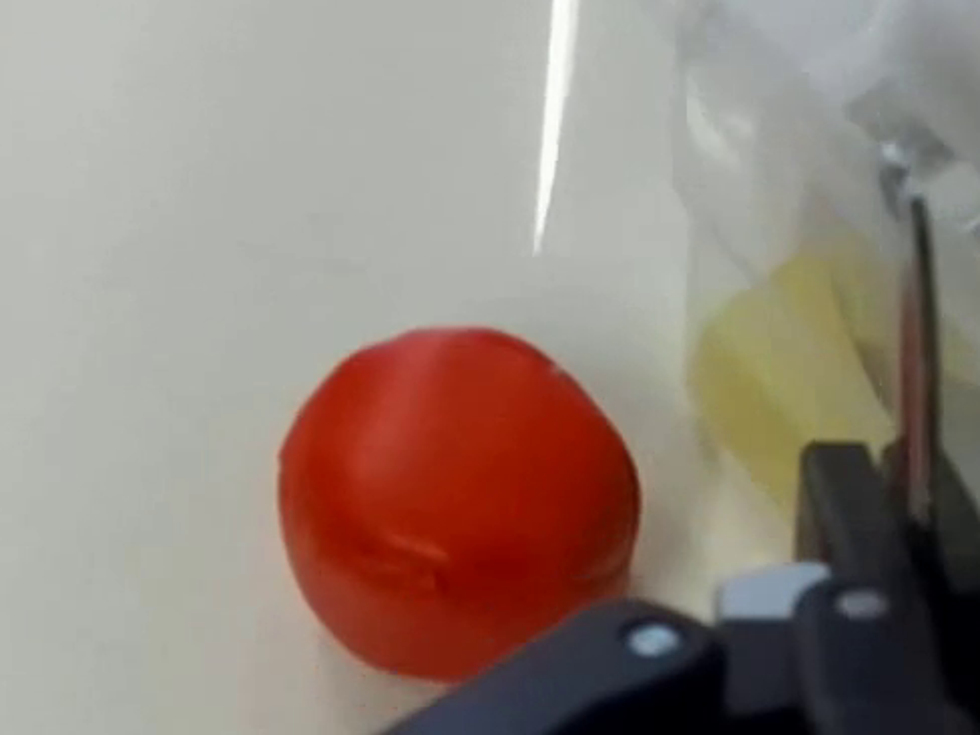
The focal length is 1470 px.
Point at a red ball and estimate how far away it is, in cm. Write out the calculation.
Pixel: (458, 499)
Endpoints: (297, 580), (602, 408)
Size in the image = √((602 - 297)² + (580 - 408)²) = 350 px
Actual size ≈ 5.4 cm
Depth = focal length × actual size / size in the image = 1470 × 5.4 / 350 = 22.7 cm
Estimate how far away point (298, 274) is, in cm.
28.7
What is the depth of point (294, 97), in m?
0.31
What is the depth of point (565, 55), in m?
0.32
